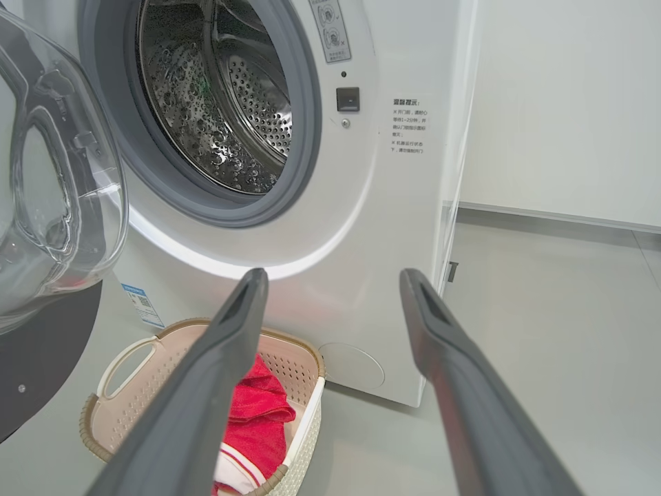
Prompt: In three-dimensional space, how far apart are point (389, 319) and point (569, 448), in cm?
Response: 32.8 cm

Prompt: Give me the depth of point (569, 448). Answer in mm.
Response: 447 mm

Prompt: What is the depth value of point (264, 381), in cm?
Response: 45.4 cm

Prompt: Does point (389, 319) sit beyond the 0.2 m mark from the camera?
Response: yes

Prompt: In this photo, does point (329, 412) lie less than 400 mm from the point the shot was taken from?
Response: no

